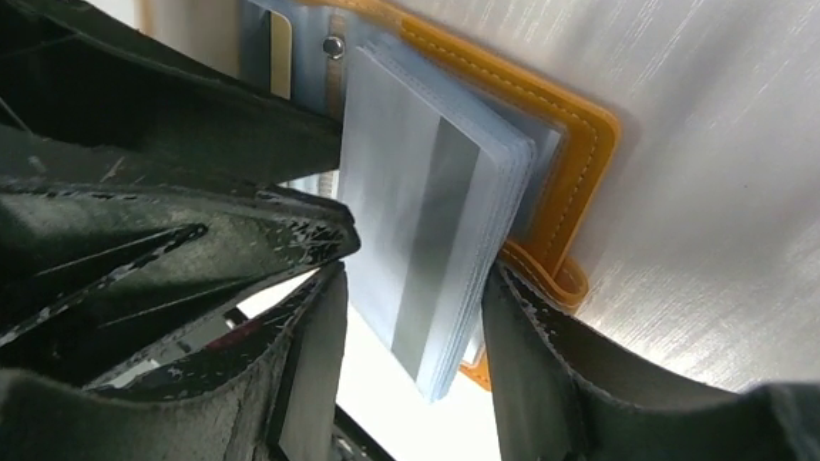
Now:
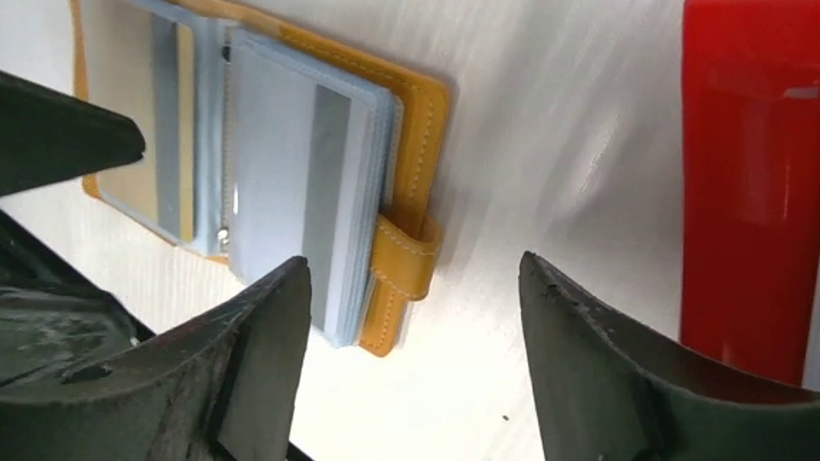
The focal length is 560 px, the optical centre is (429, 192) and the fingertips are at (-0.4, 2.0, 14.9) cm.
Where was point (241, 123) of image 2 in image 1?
[348, 138]
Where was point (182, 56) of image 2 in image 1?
[277, 50]
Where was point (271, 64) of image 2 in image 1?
[392, 77]
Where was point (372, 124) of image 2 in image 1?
[501, 183]
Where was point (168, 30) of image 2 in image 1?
[260, 19]
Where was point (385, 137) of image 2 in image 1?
[519, 189]
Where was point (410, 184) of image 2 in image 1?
[554, 224]
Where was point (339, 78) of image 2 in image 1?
[468, 116]
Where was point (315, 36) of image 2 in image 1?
[448, 37]
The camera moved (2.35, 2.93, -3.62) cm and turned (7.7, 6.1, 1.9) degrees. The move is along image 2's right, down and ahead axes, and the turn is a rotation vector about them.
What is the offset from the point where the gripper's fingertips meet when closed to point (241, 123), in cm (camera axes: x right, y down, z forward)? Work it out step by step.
Same point in image 1: (348, 138)
Lens distortion: small
Without the rotation = (348, 138) rotated by (-7.7, -6.1, -1.9) degrees = (286, 217)
Parallax in y = 217 - 123 = 94 px
Pixels from centre = 217 - 192 = 25 px
Depth = (focal length · move down - pixels from centre · move ahead) / parallax = (560 · 2.93 - 25 · (-3.62)) / 94 = (1640.8 - (-90.5)) / 94 = 1731.3 / 94 = 18.4 cm
Right of the camera = (x - centre x) · depth / focal length = (241 - 429) · 18.4 / 560 = -6.2 cm
Down from the camera = (y - centre y) · depth / focal length = (123 - 192) · 18.4 / 560 = -2.3 cm
From the fingertips = (right, down, depth) - fingertips = (-6.2, -2.3, 18.4) - (-0.4, 2.0, 14.9) = (-5.8, -4.3, 3.5) cm
Between the fingers? no
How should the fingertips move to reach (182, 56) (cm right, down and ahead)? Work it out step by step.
Same point in image 1: (277, 50)
Lens distortion: small
Without the rotation = (277, 50) rotated by (-7.7, -6.1, -1.9) degrees = (212, 131)
Parallax in y = 131 - 56 = 75 px
Pixels from centre = 131 - 192 = -61 px
Depth = (focal length · move down - pixels from centre · move ahead) / parallax = (560 · 2.93 - (-61) · (-3.62)) / 75 = (1640.8 - 220.82) / 75 = 1419.98 / 75 = 18.9 cm
Right of the camera = (x - centre x) · depth / focal length = (182 - 429) · 18.9 / 560 = -8.3 cm
Down from the camera = (y - centre y) · depth / focal length = (56 - 192) · 18.9 / 560 = -4.6 cm
From the fingertips = (right, down, depth) - fingertips = (-8.3, -4.6, 18.9) - (-0.4, 2.0, 14.9) = (-7.9, -6.6, 4.0) cm
Between the fingers? no
